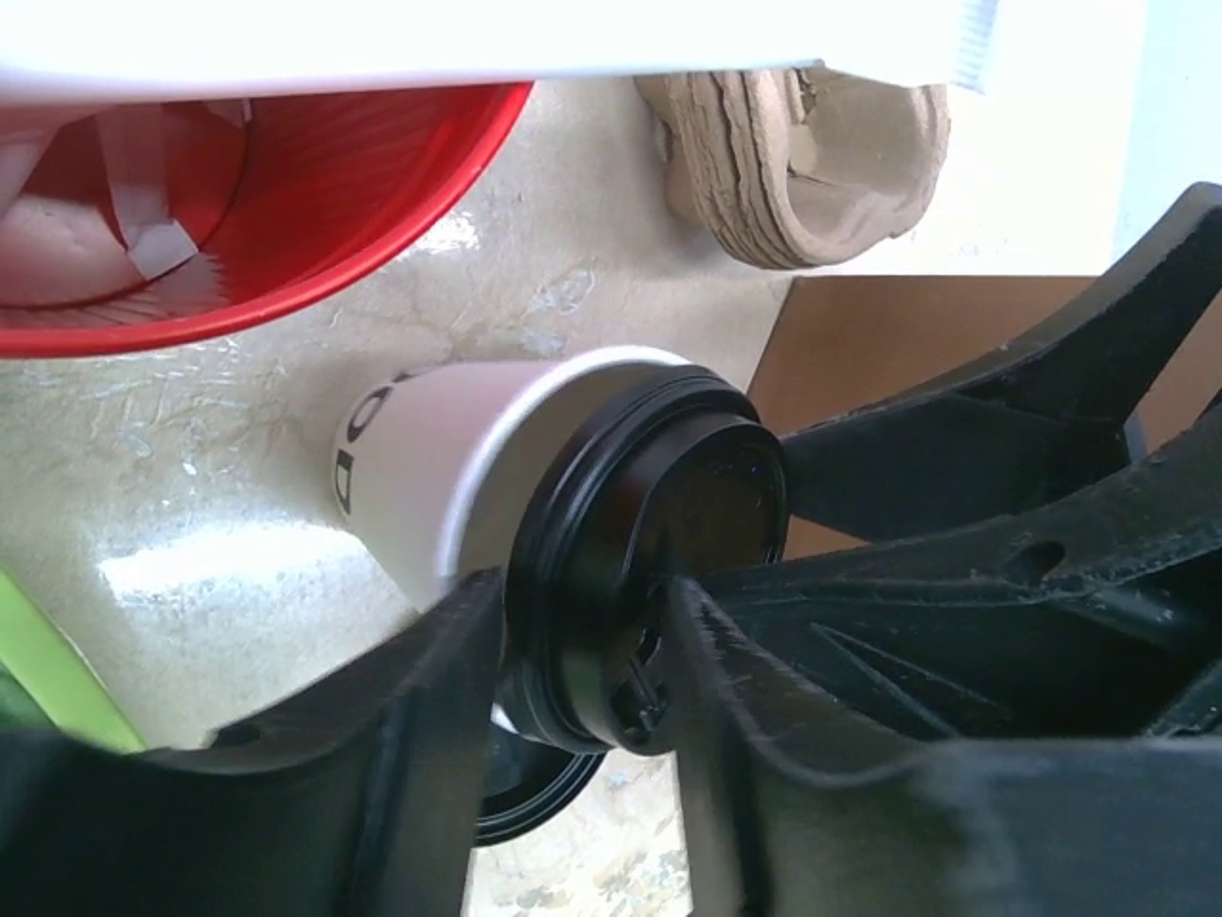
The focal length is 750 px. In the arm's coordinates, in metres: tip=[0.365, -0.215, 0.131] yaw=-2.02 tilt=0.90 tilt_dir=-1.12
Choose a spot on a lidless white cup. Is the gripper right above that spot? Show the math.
Lidless white cup: pixel (443, 453)
Going straight down, the gripper lands at: (582, 587)
Error right in the image: about -0.013 m
Error up in the image: about 0.024 m
Image right, in the arm's axes = (cos(yaw), sin(yaw)) = (cos(-2.02), sin(-2.02)) = (-0.434, -0.901)
Image up, in the arm's axes = (-sin(yaw), cos(yaw)) = (0.901, -0.434)
Move = error right * image right + error up * image up = -0.013 * (-0.434, -0.901) + 0.024 * (0.901, -0.434) = (0.027, 0.001) m
Goal = tip + move = (0.365, -0.215) + (0.027, 0.001) = (0.392, -0.214) m
Length of the move = sqrt(0.027^2 + 0.001^2) = 0.027 m
Lined up (within 0.02 m)? 0.027 >= 0.02, so no
